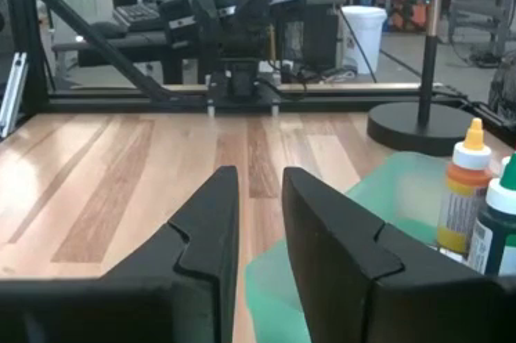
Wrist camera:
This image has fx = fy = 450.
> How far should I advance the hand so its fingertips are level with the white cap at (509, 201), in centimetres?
16.3 centimetres
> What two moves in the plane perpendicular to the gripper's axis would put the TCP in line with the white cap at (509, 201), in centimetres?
right 18.7 centimetres / down 10.9 centimetres
